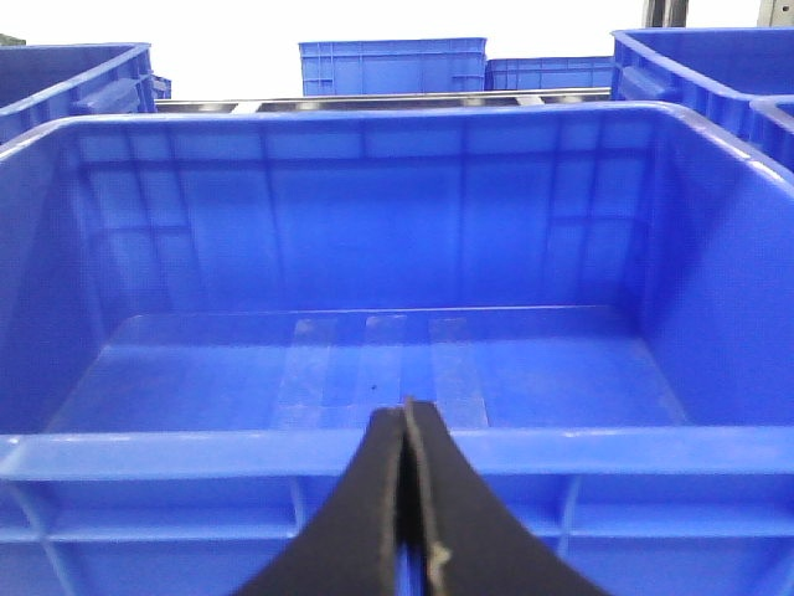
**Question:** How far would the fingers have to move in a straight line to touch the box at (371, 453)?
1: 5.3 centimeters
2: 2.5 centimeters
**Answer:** 2: 2.5 centimeters

